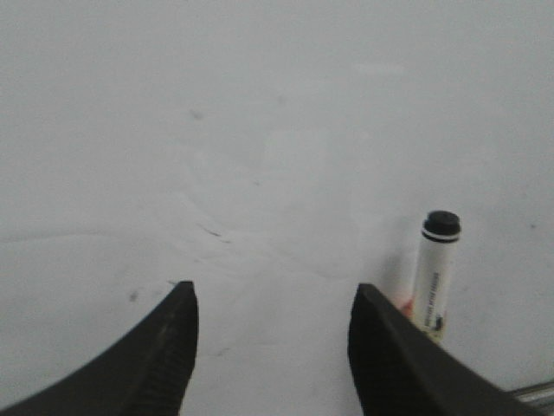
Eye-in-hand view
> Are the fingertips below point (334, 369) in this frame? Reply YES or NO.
NO
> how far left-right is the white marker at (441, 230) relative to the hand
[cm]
7.5 right
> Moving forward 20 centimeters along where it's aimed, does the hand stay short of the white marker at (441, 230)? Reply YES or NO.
NO
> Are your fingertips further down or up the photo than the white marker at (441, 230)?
down
